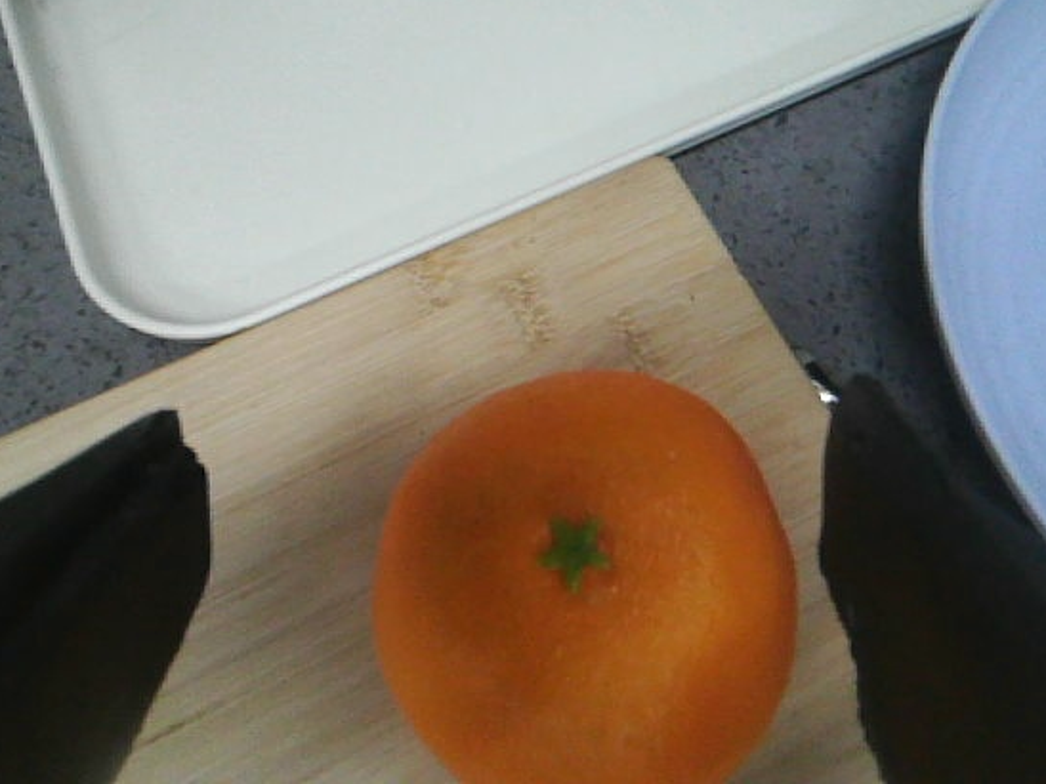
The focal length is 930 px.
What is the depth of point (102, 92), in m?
0.26
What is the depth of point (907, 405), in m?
0.22
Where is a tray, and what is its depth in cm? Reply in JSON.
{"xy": [355, 67], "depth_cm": 26.1}
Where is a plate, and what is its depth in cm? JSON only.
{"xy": [1035, 174], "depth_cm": 24.1}
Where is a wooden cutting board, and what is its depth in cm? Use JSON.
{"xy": [310, 411], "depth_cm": 20.8}
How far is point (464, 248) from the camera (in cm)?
22.4
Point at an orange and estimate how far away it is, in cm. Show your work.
Location: (585, 569)
Edges: (375, 577), (793, 577)
Apparent size = 793 - 375 = 418 px
Physical size: about 6.8 cm
Depth = focal length * physical size / apparent size = 930 * 6.8 / 418 = 15.1 cm
